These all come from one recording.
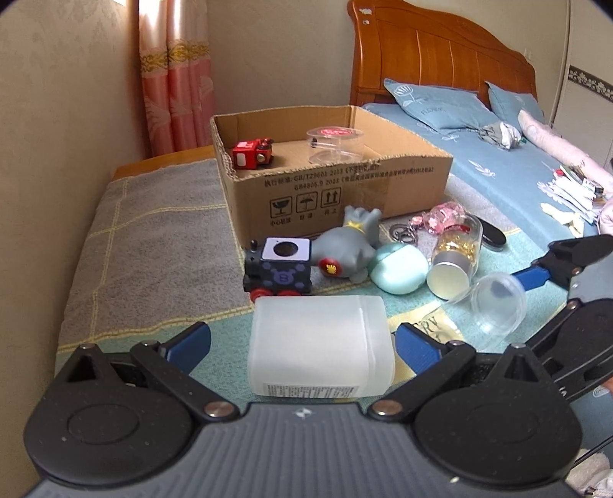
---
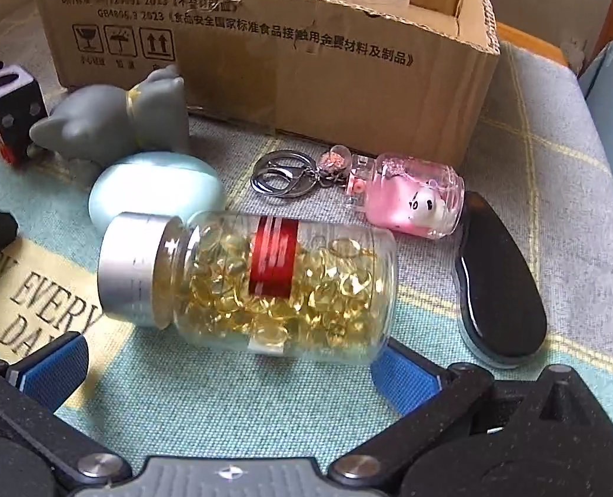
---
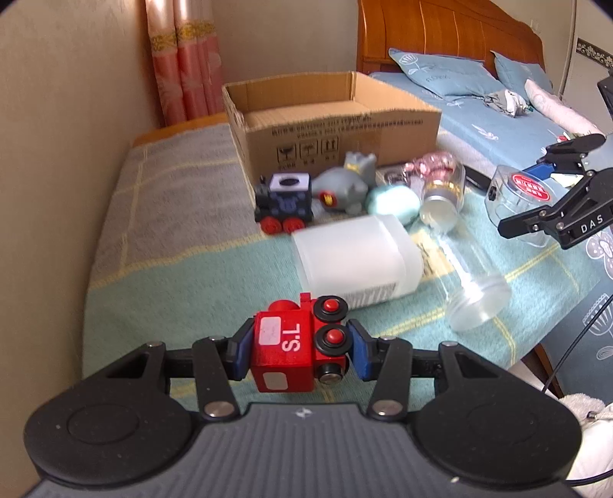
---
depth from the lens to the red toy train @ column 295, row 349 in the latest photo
Around 12 centimetres
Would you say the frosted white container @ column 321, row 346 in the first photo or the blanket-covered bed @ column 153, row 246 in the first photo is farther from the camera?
The blanket-covered bed
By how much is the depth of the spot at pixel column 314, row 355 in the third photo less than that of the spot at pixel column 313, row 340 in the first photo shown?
3 centimetres
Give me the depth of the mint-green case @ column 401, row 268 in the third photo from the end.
Around 23 centimetres
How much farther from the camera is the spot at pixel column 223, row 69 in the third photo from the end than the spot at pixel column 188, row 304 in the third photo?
89 centimetres
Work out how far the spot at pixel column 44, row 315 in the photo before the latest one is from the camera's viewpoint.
Around 15 centimetres
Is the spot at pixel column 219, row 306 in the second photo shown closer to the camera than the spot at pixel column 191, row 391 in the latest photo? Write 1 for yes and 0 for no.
1
